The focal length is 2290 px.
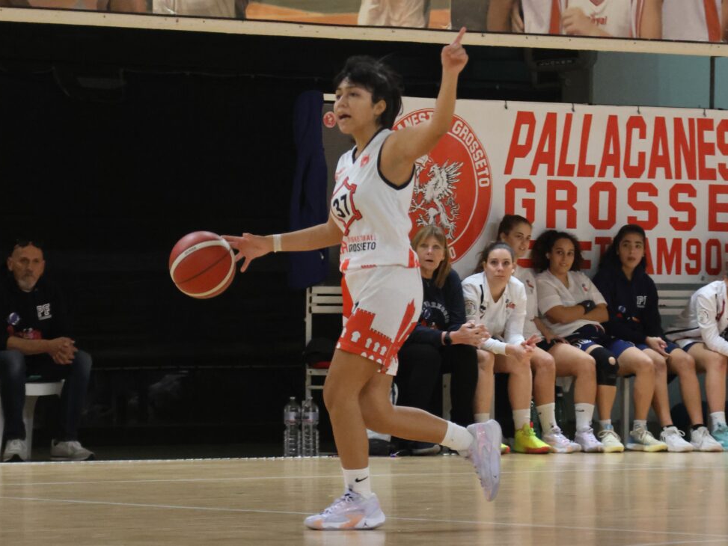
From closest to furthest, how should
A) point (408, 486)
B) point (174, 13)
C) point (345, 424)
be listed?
point (345, 424) < point (408, 486) < point (174, 13)

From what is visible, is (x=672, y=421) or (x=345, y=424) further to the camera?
(x=672, y=421)

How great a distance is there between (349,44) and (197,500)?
9.21 m

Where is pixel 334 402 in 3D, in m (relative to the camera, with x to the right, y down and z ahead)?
(-0.09, 0.41, 7.21)

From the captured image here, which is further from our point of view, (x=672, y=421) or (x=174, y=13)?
(x=672, y=421)

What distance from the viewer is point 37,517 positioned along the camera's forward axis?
301 inches

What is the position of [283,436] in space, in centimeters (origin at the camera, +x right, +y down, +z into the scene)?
(-57, 117, 1633)

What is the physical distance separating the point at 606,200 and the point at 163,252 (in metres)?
3.26

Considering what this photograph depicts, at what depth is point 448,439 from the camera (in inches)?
309

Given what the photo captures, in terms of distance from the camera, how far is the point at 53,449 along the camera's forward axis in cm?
1389

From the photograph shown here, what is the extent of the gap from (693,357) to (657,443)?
105 cm

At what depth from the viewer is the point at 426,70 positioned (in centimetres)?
1747

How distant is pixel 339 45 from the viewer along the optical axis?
17.4 metres

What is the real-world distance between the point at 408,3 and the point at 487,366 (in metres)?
2.27

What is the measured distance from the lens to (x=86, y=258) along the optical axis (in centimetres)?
1646

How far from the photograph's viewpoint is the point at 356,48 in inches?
692

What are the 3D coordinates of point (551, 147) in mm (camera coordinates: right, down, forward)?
(1296, -865, 15775)

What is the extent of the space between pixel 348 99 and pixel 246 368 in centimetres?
941

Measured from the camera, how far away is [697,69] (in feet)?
56.5

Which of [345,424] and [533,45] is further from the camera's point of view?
[533,45]

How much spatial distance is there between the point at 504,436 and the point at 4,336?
363 cm

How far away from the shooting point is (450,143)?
15.4 m

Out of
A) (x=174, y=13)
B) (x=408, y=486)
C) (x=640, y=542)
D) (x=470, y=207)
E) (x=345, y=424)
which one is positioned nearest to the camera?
(x=640, y=542)
